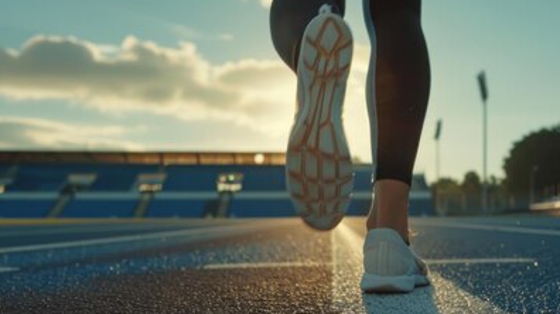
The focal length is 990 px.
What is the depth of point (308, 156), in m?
1.200
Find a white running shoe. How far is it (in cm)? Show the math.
Location: (321, 123)
Edge pixels: (316, 228), (327, 4)
Span in the image = √((327 − 316)² + (228 − 4)²) = 224 px
True span ≈ 27.0 cm
Distance from the camera = focal length × true span / span in the image = 990 × 27.0 / 224 = 119.3 cm
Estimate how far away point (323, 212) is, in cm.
121.2
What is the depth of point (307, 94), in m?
1.199
